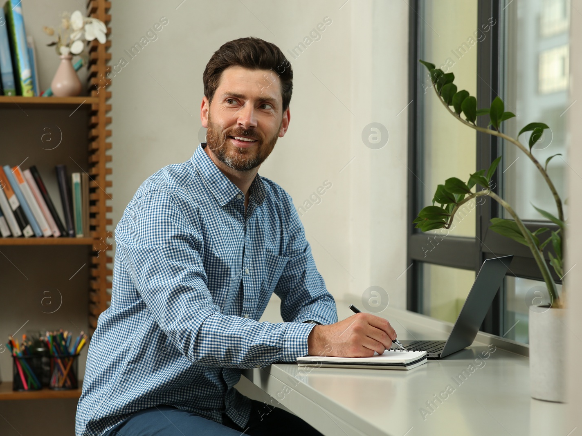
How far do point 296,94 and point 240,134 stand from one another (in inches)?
45.5

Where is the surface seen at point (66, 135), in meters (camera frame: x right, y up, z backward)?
(-0.87, 0.32, -2.29)

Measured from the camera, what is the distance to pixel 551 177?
5.33 ft

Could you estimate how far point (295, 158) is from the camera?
2.54 meters

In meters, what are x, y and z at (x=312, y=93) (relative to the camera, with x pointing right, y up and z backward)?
(0.09, 0.54, -2.55)

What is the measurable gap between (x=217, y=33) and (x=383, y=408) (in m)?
1.94

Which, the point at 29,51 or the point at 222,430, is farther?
the point at 29,51

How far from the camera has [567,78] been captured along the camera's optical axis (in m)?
1.58

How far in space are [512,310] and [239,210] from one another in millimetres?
912

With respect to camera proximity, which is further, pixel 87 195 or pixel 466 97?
pixel 87 195

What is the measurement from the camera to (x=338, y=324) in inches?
46.0

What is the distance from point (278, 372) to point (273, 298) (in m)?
1.37

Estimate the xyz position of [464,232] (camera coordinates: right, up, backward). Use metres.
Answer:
(0.61, -0.05, -2.07)

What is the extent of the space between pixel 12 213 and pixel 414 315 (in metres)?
1.42

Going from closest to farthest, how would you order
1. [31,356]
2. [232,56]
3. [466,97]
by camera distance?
[466,97], [232,56], [31,356]

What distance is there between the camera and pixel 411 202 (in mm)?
2351

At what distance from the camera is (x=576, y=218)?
36cm

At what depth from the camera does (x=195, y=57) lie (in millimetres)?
2426

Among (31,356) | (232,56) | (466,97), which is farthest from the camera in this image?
(31,356)

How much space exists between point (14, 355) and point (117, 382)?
38.6 inches

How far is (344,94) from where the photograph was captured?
2.54 meters

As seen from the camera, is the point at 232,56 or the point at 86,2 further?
the point at 86,2

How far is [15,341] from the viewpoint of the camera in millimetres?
2100
